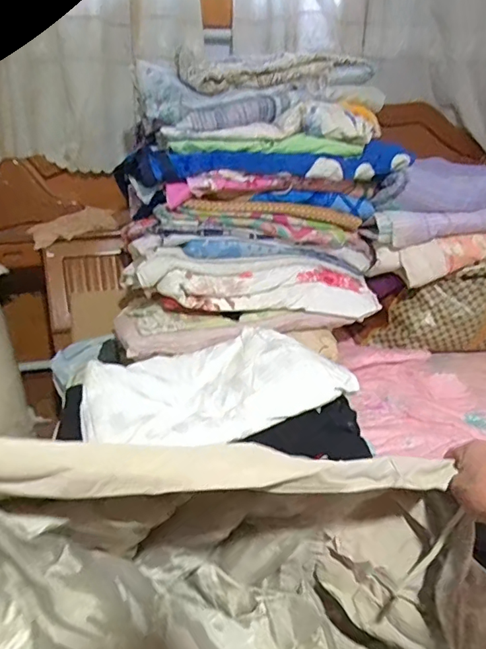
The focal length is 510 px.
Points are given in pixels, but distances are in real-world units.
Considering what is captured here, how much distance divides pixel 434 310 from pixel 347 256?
0.298 metres

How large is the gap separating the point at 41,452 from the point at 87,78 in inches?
63.64

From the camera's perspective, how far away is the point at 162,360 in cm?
116.3

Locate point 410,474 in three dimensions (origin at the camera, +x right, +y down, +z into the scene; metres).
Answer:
(0.152, 0.136, 0.465)

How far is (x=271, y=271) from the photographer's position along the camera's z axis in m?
1.323

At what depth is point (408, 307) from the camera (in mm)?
1474

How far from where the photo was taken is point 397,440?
3.802 ft

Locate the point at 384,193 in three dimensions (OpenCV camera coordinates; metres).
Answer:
(0.372, -0.343, 1.343)

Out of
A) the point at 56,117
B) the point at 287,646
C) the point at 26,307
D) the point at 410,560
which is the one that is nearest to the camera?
the point at 287,646

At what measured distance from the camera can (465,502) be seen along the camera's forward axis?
47.5 centimetres

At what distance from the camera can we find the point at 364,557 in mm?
574

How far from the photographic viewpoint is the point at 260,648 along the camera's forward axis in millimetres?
495

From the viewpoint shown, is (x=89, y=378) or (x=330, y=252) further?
(x=330, y=252)

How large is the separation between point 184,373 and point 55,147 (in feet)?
3.198

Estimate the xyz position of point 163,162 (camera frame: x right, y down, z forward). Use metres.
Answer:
(-0.178, -0.363, 1.145)

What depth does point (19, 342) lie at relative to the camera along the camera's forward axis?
1.889m

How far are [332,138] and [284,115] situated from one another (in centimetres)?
13.1

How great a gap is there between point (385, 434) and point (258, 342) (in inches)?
14.27

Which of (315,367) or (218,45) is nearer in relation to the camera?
(315,367)

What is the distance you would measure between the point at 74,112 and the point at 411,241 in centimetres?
112.4

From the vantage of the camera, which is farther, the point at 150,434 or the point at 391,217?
the point at 391,217

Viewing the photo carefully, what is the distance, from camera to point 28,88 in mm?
1592

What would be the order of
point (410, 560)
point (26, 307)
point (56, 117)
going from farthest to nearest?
point (26, 307) → point (56, 117) → point (410, 560)
